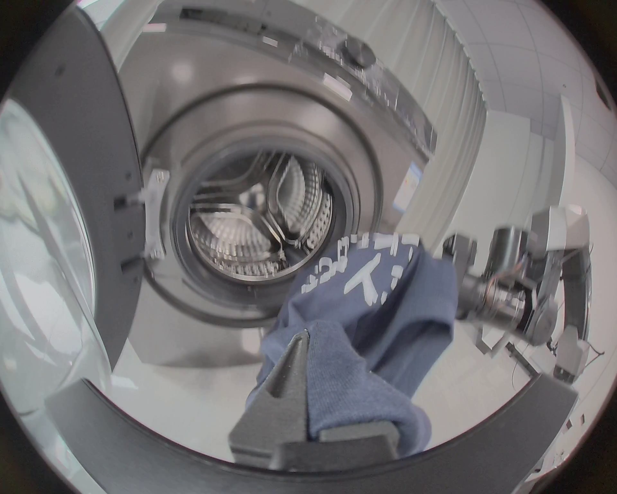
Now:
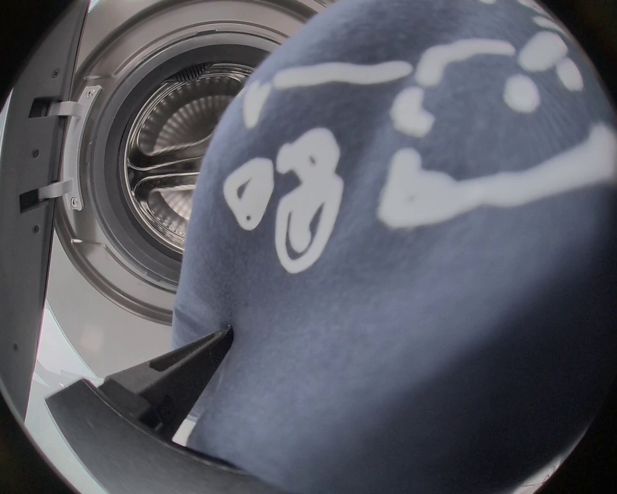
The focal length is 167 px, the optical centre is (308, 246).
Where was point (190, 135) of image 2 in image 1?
[223, 174]
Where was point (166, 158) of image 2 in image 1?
[206, 192]
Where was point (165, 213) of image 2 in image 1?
[204, 233]
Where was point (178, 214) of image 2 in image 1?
[216, 236]
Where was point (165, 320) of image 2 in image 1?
[219, 326]
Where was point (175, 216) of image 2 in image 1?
[214, 237]
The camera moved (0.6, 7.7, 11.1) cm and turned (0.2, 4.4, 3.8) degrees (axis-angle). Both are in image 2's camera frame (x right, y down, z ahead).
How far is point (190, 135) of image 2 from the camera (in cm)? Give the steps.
Same point in image 1: (223, 174)
Lens distortion: too large to triangulate
Depth ≈ 30.7 cm
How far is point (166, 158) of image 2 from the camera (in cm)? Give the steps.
Same point in image 1: (206, 192)
Lens distortion: too large to triangulate
Depth ≈ 30.2 cm
